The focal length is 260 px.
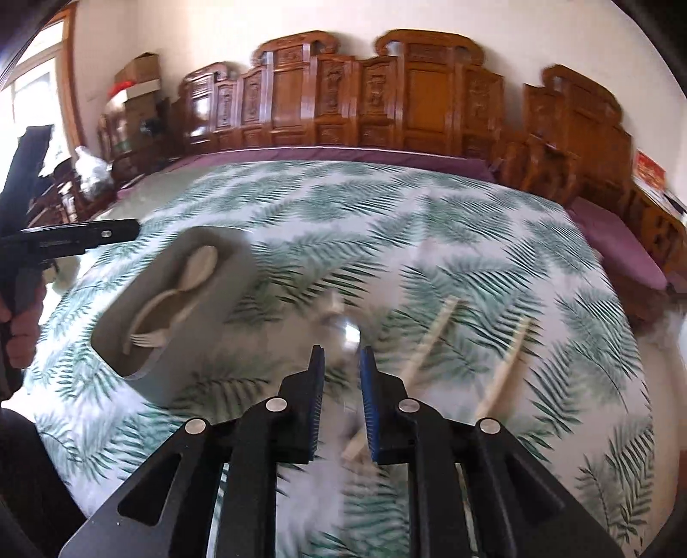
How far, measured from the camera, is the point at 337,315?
10.20 inches

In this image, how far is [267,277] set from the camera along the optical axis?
30.5 cm

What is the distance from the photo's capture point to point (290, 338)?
242 millimetres

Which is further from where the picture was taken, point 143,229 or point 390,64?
point 390,64

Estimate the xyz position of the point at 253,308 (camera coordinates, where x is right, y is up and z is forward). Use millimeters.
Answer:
(-94, -20, 271)

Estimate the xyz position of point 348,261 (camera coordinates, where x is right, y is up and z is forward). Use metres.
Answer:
(0.007, 0.035, 0.320)

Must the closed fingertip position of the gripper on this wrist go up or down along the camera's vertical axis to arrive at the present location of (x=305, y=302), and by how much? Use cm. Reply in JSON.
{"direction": "up", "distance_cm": 2.3}

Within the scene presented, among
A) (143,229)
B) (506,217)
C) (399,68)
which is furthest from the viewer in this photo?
(399,68)

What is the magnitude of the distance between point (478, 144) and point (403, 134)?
0.350 metres

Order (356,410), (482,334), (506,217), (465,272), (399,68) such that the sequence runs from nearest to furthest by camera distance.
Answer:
(356,410)
(482,334)
(465,272)
(506,217)
(399,68)

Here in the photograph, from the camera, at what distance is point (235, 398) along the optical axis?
19.8 centimetres

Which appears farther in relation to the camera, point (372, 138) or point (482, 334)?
point (372, 138)

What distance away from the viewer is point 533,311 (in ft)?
0.806

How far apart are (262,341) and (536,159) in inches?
28.60

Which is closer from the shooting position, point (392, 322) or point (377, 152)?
point (392, 322)

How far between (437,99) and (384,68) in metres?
0.289

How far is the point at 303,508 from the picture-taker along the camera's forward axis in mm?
134

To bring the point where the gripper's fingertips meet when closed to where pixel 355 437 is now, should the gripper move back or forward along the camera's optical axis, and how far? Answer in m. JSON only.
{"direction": "forward", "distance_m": 0.045}

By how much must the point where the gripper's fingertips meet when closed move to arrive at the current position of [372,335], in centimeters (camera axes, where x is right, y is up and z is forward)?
(2.7, -0.6, 11.1)

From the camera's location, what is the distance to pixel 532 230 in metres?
0.371

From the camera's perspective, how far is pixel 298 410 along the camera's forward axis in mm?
77

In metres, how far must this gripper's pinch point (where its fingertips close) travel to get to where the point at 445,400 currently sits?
0.116

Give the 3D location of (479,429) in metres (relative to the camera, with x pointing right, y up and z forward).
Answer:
(0.042, -0.043, 0.065)

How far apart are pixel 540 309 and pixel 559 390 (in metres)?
0.106

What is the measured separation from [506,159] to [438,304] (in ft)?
2.774

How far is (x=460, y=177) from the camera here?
1.743 ft

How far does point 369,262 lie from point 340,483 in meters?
0.240
